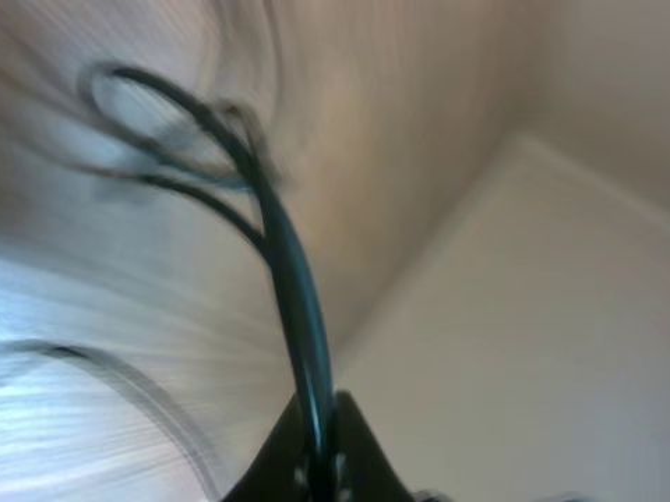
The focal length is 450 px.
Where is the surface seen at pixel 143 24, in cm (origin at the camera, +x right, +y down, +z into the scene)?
(-6.7, -8.0, 15.7)

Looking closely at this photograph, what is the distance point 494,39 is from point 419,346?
19.56 inches

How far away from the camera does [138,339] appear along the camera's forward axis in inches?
10.56

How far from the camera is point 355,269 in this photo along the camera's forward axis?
502 millimetres

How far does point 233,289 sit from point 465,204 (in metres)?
0.519

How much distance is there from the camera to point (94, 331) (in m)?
0.233

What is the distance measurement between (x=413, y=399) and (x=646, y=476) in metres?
0.339

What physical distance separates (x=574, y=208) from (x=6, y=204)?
0.789 metres

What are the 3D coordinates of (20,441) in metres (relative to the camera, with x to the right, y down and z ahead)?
(-0.171, 0.103, 0.240)

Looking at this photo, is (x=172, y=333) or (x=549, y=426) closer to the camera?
(x=172, y=333)

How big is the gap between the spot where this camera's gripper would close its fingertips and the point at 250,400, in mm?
439

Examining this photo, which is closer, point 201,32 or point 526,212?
point 201,32

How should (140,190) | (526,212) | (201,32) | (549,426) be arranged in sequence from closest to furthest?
(201,32) < (140,190) < (549,426) < (526,212)

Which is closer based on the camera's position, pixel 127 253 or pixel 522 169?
pixel 127 253

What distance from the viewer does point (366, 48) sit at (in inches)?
10.61

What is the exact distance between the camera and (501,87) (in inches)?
20.32

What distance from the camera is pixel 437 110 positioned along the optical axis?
0.413 m

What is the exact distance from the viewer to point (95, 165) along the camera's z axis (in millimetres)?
176

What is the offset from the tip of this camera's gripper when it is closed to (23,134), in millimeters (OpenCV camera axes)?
(-102, -73, 53)

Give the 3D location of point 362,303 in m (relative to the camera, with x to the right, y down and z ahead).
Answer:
(0.037, 0.071, 0.617)

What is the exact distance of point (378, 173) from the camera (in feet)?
1.295

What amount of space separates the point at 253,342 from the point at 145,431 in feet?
0.362

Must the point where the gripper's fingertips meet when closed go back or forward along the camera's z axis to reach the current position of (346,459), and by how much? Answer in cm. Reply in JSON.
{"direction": "back", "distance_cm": 3.1}

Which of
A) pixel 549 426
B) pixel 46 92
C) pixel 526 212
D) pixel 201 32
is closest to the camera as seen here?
pixel 46 92

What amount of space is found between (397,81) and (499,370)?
1.817 ft

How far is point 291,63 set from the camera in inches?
8.93

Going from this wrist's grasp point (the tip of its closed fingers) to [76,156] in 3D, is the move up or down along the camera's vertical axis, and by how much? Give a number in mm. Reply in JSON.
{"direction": "up", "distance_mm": 69}
